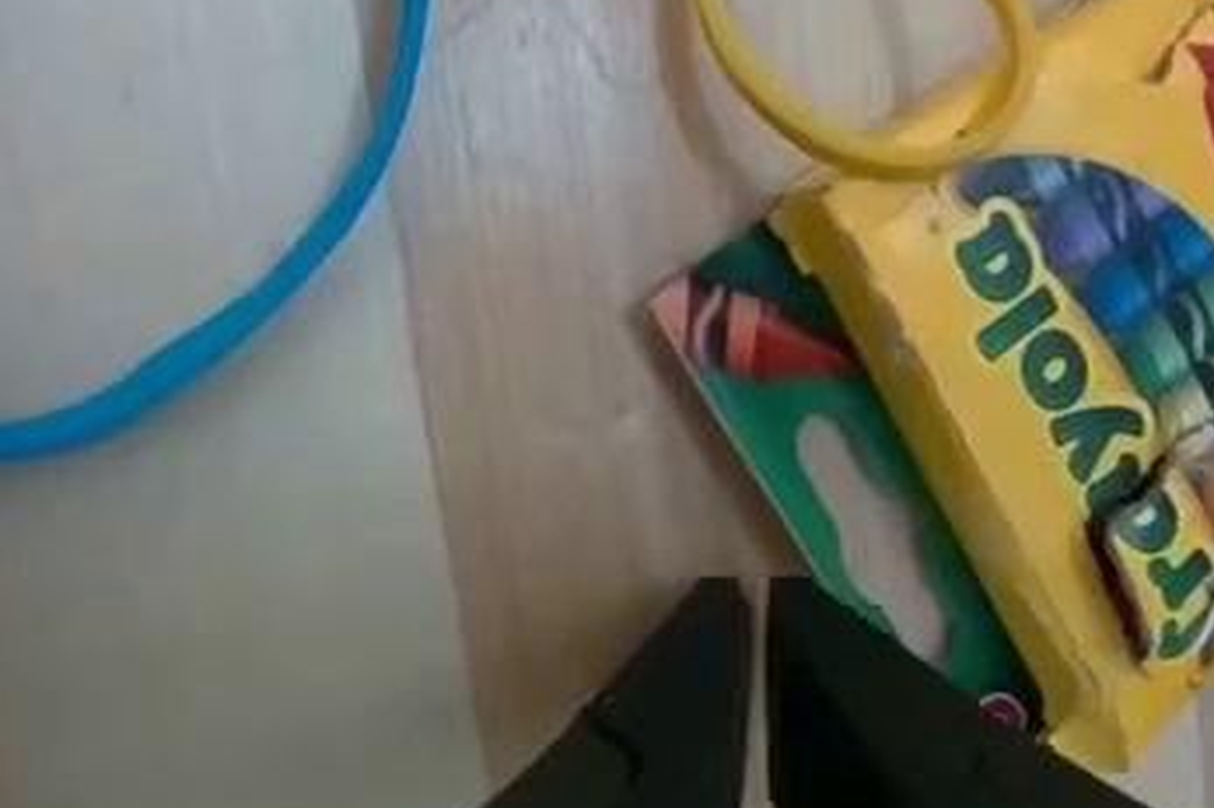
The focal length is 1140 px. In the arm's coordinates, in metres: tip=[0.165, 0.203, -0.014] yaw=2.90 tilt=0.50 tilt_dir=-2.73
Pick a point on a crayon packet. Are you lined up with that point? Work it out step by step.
Crayon packet: pixel (1198, 250)
Where the gripper would land: (752, 619)
Offset right in the picture ≈ 0.036 m
Offset up in the picture ≈ 0.036 m
Picture right, in the arm's axes = (cos(yaw), sin(yaw)) = (cos(2.90), sin(2.90)) = (-0.971, 0.239)
Picture up, in the arm's axes = (-sin(yaw), cos(yaw)) = (-0.239, -0.971)
Move = offset right × picture right + offset up × picture up = 0.036 × (-0.971, 0.239) + 0.036 × (-0.239, -0.971) = (-0.044, -0.026) m
Goal = tip + move = (0.165, 0.203) + (-0.044, -0.026) = (0.121, 0.177) m
Distance to move = √((-0.044)² + (-0.026)²) = 0.051 m
Lined up (within 0.02 m)? 0.051 ≥ 0.02, so no
